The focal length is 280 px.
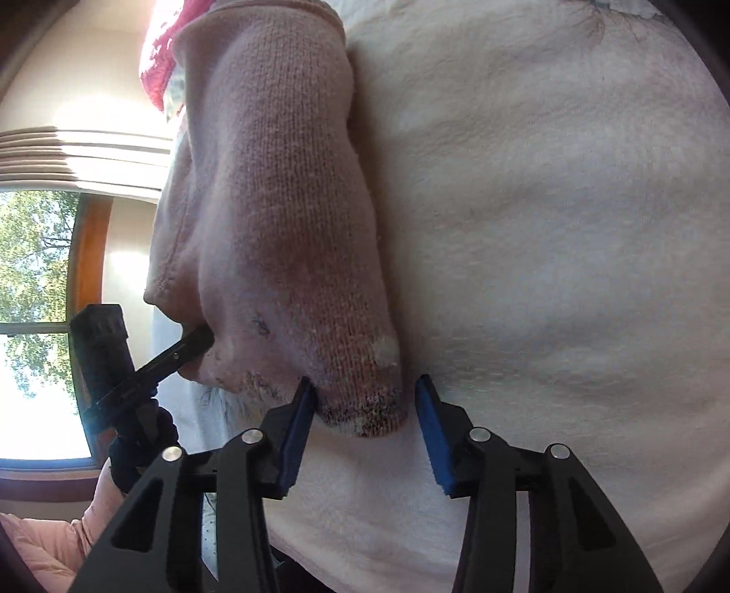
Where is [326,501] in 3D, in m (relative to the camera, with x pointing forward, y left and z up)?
(0.163, 0.028, -0.134)

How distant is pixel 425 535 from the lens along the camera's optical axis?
11.6cm

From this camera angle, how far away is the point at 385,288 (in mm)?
135

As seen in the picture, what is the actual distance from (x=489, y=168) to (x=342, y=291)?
0.271 feet

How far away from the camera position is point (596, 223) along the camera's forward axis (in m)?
0.072

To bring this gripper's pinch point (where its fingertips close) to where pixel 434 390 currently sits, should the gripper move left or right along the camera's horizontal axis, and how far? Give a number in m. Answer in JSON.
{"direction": "right", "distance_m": 0.026}

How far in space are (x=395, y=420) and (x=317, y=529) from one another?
0.146 metres

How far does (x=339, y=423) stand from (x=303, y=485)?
4.04 inches

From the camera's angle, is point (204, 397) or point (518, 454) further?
point (204, 397)

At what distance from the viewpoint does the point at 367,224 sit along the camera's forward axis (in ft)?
0.394

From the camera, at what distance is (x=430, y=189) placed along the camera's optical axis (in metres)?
0.117

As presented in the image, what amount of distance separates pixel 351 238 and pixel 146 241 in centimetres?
136.0

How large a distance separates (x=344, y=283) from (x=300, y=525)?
0.219 metres

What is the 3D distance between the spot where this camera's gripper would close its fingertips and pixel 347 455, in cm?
5.3

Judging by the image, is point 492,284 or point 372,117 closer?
point 492,284

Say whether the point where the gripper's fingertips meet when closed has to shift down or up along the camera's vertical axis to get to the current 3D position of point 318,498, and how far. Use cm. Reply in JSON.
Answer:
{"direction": "down", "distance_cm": 10.0}

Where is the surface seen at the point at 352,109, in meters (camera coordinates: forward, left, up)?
(0.144, 0.008, 0.126)

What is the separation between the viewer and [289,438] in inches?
3.25

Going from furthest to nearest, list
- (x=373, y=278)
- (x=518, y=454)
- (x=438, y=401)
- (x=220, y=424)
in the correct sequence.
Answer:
(x=220, y=424) > (x=373, y=278) > (x=438, y=401) > (x=518, y=454)

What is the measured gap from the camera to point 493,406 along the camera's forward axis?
10.0cm

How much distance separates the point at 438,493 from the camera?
11.4 centimetres

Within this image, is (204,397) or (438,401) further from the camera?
(204,397)

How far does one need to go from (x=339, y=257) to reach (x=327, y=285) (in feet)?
0.043

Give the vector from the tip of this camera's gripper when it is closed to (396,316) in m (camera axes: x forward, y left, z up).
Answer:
(0.001, -0.013, 0.033)

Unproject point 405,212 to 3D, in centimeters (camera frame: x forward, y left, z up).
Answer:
(12.6, -1.9, 4.6)

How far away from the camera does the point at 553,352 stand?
0.085 m

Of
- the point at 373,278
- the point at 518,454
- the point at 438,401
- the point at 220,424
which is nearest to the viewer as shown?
the point at 518,454
